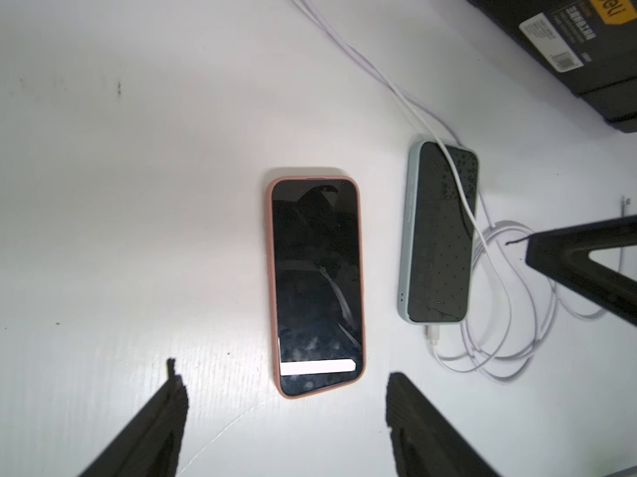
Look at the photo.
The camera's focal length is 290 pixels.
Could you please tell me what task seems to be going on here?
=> The gripper seems to be positioned over a table, possibly to pick up or handle a phone.
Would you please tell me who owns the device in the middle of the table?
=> Sorry, the photo can't tell.
For this image, is the pink-cased phone at x=314, y=286 less than 0.4 m away from the camera? Write 1 for yes and 0 for no.
=> 1
Report the depth value at the spot at x=473, y=352. Report lengths in metres.
=> Looks like 0.29 m.
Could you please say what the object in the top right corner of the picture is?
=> It is a dark box-like object with a white barcode label and a yellow patch.
I need to know which of the spot at x=132, y=76 and the spot at x=379, y=233 is farther from the camera.
=> The spot at x=379, y=233 is farther.
